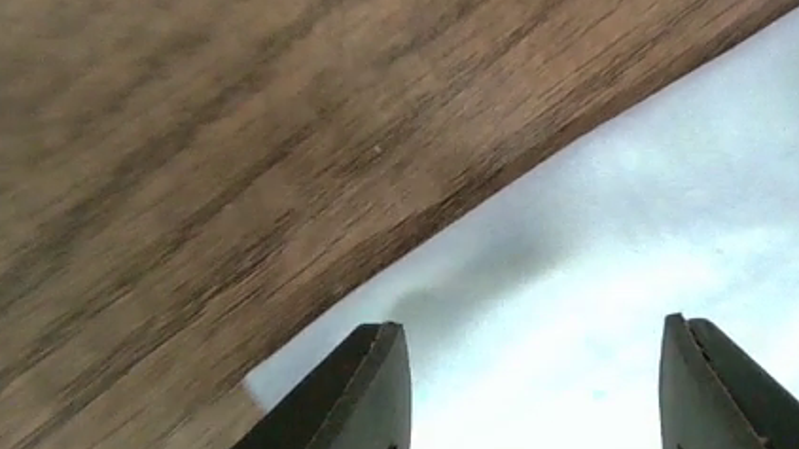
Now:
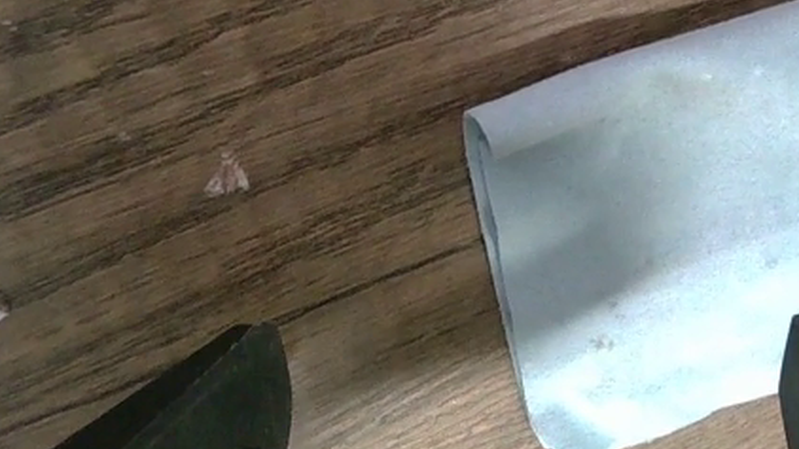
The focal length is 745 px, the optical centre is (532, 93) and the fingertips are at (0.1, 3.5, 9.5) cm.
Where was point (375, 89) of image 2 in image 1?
[168, 380]
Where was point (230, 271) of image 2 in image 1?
out of view
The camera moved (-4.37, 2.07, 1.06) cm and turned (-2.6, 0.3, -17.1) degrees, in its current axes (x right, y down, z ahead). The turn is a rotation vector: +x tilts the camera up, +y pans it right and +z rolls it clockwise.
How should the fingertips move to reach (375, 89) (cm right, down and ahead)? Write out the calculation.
In image 1: (168, 380)
Lens distortion: small
Corrected for the turn = (168, 380) rotated by (2.6, -0.3, 17.1) degrees = (105, 225)
Shift in x = 105 - 375 = -270 px
Pixels from centre = 105 - 532 = -427 px
Depth = (focal length * move right - pixels from centre * move ahead) / shift = (745 * (-4.37) - (-427) * 1.06) / (-270) = (-3255.65 - (-452.62)) / (-270) = -2803.03 / (-270) = 10.4 cm
Right of the camera = (x - centre x) * depth / focal length = (375 - 532) * 10.4 / 745 = -2.2 cm
Down from the camera = (y - centre y) * depth / focal length = (89 - 93) * 10.4 / 745 = -0.1 cm
From the fingertips = (right, down, depth) - fingertips = (-2.2, -0.1, 10.4) - (0.1, 3.5, 9.5) = (-2.3, -3.6, 0.9) cm
Between the fingers? no
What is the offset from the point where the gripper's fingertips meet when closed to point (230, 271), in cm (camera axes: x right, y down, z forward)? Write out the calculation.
In image 1: out of view, so can't triangulate
Depth by eye: about 10.0 cm
Right of the camera = (x - centre x) * depth / focal length = (230 - 532) * 10.0 / 745 = -4.1 cm
Down from the camera = (y - centre y) * depth / focal length = (271 - 93) * 10.0 / 745 = 2.4 cm
From the fingertips = (right, down, depth) - fingertips = (-4.1, 2.4, 10.0) - (0.1, 3.5, 9.5) = (-4.2, -1.1, 0.5) cm
Between the fingers? maybe
